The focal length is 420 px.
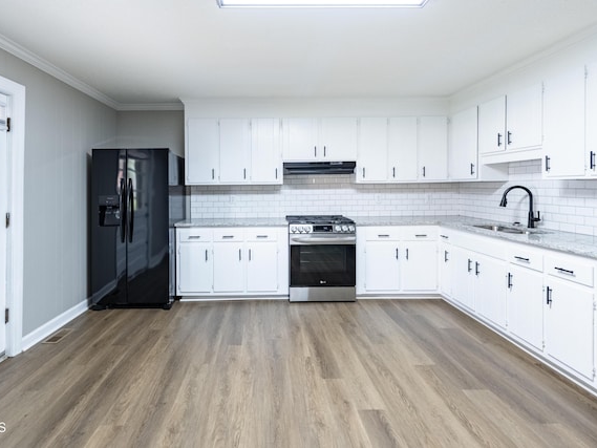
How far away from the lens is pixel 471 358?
3230mm

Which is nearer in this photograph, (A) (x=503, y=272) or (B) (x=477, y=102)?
(A) (x=503, y=272)

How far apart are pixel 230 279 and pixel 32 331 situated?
2.02 m

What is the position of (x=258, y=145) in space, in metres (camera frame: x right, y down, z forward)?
(-0.49, -0.98, 5.30)

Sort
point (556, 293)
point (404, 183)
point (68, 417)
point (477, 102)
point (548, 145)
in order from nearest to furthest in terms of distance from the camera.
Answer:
point (68, 417)
point (556, 293)
point (548, 145)
point (477, 102)
point (404, 183)

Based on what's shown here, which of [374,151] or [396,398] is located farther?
[374,151]

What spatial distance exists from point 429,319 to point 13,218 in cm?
382

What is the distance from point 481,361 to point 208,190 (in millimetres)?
3874

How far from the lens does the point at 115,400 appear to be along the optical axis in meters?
2.62

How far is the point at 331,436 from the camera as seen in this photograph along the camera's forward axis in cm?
218

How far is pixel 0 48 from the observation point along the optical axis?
10.6 feet

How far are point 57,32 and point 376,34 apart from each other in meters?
2.33

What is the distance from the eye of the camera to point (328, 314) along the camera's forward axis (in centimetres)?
450

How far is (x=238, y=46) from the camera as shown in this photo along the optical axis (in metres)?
3.41

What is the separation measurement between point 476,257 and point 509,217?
84 cm

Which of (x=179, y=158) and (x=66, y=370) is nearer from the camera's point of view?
(x=66, y=370)

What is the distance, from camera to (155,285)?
4750 millimetres

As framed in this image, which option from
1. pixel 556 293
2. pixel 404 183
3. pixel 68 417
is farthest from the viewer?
pixel 404 183

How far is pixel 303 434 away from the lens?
221cm

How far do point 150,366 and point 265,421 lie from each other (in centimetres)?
119

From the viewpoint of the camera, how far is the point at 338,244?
16.3 ft

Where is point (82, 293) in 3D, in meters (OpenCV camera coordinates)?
(-2.33, 0.75, 4.64)

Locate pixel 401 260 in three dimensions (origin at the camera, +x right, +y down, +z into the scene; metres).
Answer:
(1.23, 0.44, 5.04)
